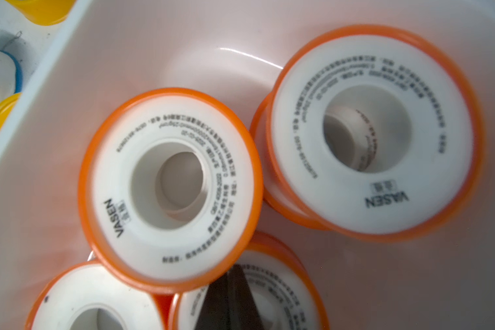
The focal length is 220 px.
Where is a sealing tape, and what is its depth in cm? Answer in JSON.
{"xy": [373, 151], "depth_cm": 9.3}
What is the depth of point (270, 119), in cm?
8.3
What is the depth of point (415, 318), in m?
0.113
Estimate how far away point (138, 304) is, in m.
0.105
